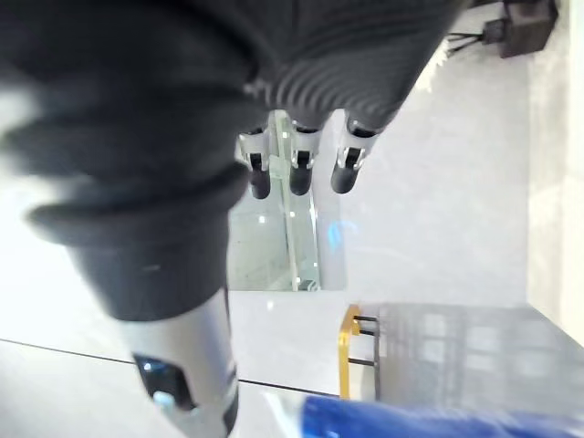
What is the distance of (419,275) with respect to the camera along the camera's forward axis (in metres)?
0.42

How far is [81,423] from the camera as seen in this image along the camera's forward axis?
2.581 ft

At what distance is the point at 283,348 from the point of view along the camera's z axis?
20.64 inches

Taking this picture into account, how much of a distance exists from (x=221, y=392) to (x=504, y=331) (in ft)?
1.51

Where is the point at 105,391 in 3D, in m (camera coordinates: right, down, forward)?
(-0.493, 0.445, 0.725)

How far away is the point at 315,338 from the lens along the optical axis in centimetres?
49.7

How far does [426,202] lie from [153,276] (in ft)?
1.36

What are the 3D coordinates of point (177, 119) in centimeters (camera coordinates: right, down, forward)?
(-2.0, -1.9, 4.9)

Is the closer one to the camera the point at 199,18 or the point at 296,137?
the point at 199,18

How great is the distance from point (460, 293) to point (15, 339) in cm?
123.4

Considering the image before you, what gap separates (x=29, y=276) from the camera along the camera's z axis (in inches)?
29.95

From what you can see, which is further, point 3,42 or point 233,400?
point 233,400

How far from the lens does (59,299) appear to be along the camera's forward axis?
72.9 centimetres

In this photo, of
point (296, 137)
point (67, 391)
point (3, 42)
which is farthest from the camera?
point (67, 391)

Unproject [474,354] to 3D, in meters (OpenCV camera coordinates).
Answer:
(0.275, 0.190, 0.406)

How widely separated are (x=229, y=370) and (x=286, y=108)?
0.265ft

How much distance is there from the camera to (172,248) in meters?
0.06

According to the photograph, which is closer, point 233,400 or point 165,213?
point 165,213

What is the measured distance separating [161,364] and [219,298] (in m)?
0.02

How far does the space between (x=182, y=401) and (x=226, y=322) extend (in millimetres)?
22

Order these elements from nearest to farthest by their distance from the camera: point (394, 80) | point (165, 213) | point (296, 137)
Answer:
point (165, 213)
point (394, 80)
point (296, 137)

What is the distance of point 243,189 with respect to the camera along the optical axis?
6.8cm

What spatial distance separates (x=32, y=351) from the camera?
80.7 centimetres
